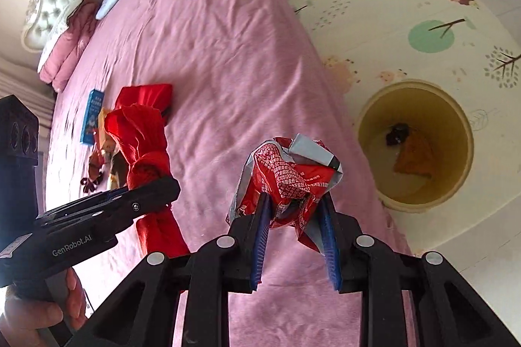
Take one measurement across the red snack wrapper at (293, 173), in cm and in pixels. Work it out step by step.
Actual size ≈ 5.0 cm
Edges: (277, 226), (306, 136)
Size in pixels = sqrt((306 - 277)^2 + (226 - 136)^2) = 95 px
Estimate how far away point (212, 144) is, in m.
0.314
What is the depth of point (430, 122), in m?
0.565
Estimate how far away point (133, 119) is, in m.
0.161
